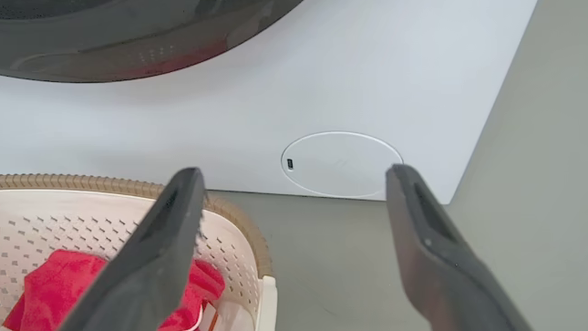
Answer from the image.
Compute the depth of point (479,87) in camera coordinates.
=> Seen from the camera, point (479,87) lies at a depth of 36.1 cm.
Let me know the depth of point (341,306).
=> The depth of point (341,306) is 45.5 cm.
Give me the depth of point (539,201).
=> From the viewpoint of this photo, point (539,201) is 52.5 cm away.
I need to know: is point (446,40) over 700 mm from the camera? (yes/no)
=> No.
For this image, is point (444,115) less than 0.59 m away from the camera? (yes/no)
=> Yes.
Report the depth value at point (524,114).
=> Point (524,114) has a depth from the camera of 60.4 cm.
